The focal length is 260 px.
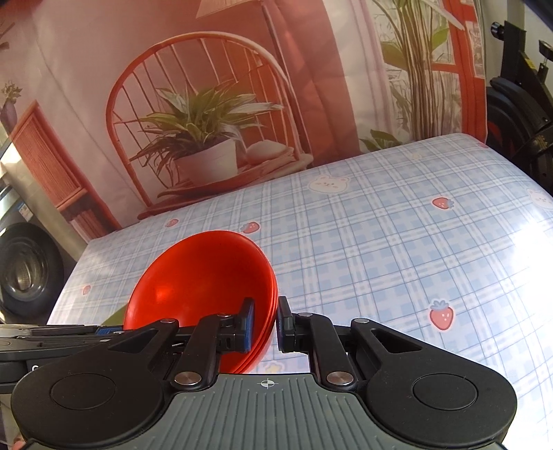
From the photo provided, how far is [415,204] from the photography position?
0.296m

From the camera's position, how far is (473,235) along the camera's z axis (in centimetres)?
22.8

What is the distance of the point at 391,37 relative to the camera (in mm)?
347

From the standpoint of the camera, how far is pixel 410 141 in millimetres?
514

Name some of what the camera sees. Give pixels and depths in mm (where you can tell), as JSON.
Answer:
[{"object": "round drum-like machine", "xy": [24, 270]}, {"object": "green plate", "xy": [116, 317], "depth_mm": 276}]

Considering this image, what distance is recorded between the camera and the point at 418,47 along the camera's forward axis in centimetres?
34.7

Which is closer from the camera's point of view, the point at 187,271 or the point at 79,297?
the point at 187,271

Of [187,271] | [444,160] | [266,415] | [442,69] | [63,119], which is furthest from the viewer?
[63,119]

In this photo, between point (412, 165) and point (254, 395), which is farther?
point (412, 165)

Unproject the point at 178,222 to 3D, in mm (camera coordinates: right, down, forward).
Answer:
(-166, -37, 474)

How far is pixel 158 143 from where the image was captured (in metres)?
0.509

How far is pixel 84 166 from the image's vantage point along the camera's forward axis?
0.524 metres

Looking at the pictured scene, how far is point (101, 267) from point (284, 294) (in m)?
0.409

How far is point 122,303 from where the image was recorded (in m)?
0.359

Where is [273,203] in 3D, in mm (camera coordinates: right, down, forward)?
(13, -59, 406)

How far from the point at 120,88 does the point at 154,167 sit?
209 mm

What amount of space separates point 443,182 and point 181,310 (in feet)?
1.206

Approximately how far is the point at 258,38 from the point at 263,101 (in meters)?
0.134
